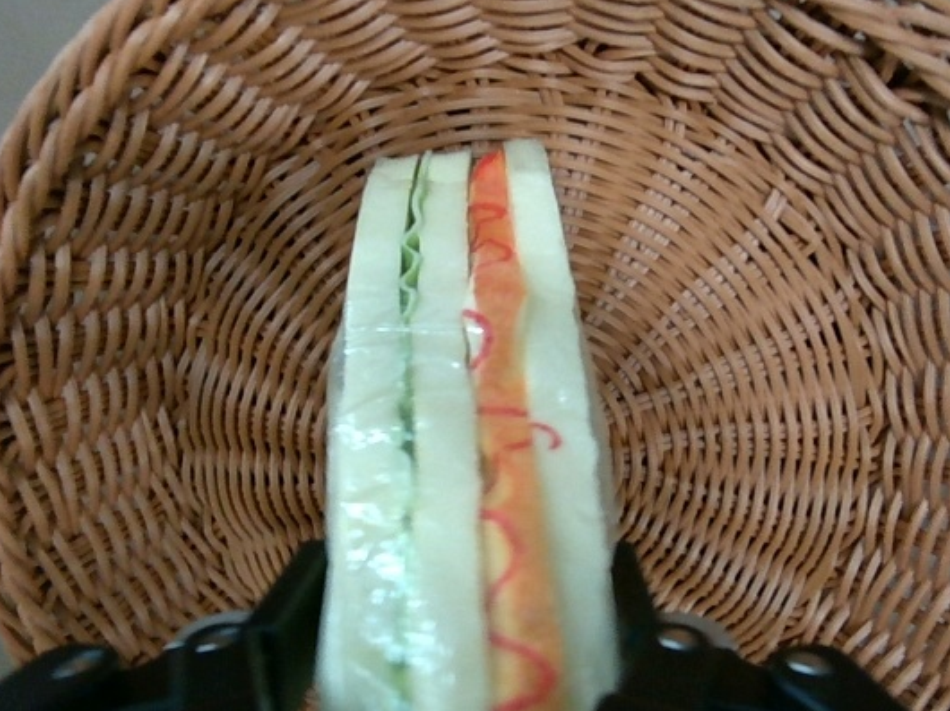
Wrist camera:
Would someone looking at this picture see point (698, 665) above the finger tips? no
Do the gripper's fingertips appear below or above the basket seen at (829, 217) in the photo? below
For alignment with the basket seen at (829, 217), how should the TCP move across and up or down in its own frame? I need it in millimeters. 99 right / 83 up
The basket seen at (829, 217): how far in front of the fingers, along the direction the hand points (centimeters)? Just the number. 4.7
